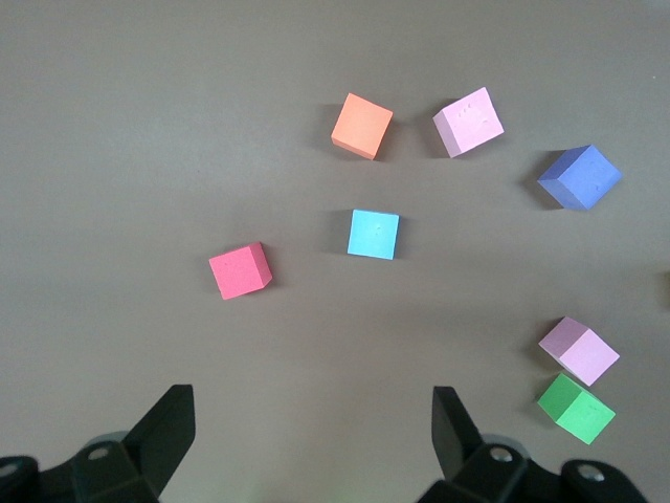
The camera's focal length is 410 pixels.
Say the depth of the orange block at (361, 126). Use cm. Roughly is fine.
52 centimetres
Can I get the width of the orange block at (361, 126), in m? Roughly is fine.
0.06 metres
